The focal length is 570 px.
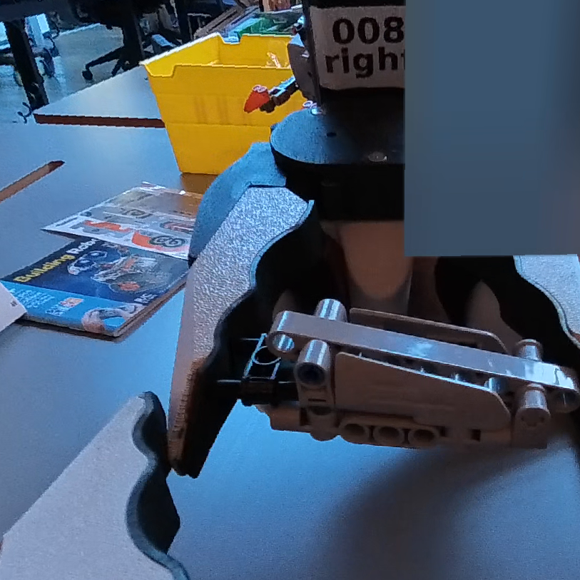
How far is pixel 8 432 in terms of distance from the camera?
32.2cm

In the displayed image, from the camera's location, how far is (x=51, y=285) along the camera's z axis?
0.468m

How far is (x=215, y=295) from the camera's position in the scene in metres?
0.157

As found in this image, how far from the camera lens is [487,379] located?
0.392ft

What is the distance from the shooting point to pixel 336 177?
0.201m

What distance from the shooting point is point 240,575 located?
8.73 inches

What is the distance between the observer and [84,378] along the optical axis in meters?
0.361

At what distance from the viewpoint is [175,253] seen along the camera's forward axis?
50.5 centimetres
